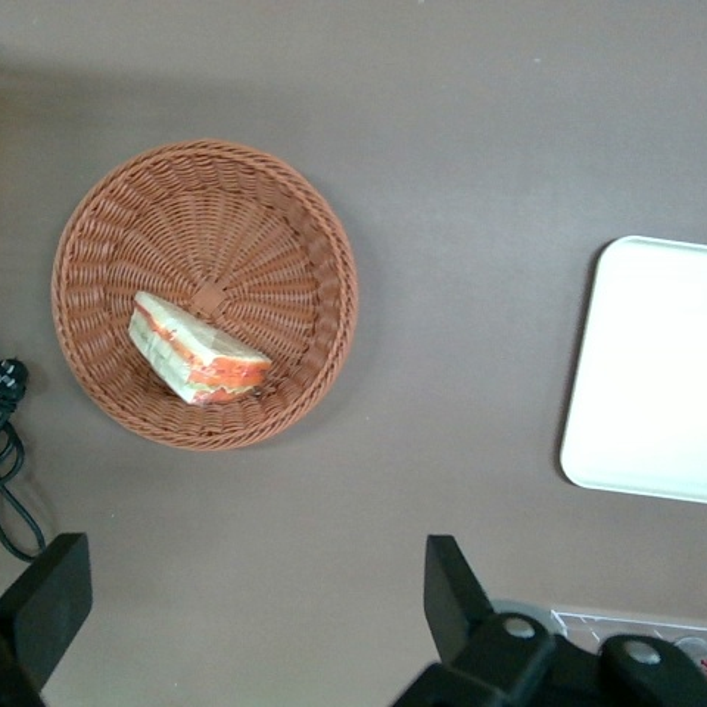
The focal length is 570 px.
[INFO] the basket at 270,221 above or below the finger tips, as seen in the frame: above
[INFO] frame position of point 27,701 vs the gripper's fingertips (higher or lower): lower
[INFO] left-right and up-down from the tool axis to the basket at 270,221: 0.8 in left and 4.8 in up
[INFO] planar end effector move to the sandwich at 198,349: 3.0 in left and 0.3 in up
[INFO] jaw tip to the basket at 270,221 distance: 17.6 in
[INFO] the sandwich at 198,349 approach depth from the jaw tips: 12.8 in
